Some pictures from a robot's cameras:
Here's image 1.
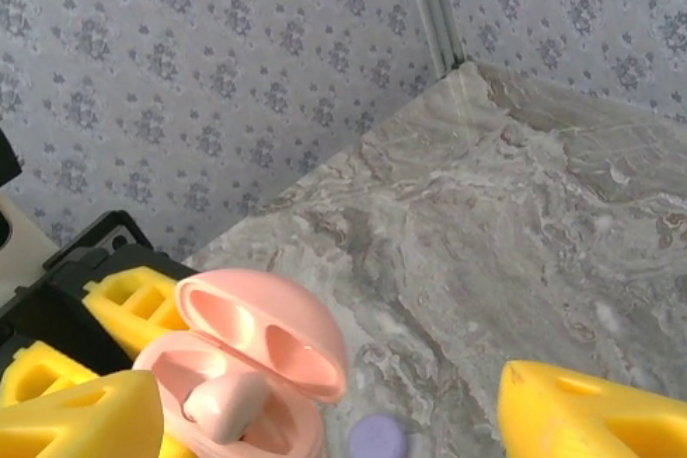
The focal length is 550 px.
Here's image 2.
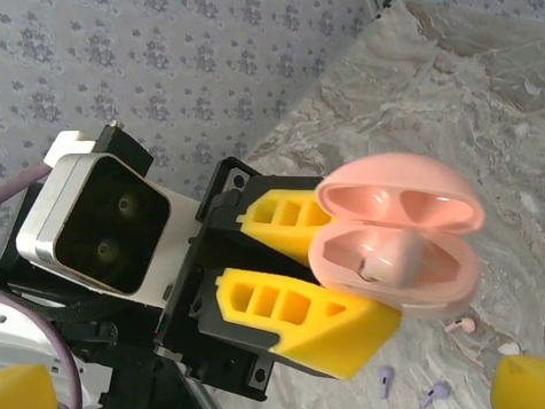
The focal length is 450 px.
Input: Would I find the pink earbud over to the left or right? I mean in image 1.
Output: left
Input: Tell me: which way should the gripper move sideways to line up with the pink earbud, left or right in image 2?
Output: right
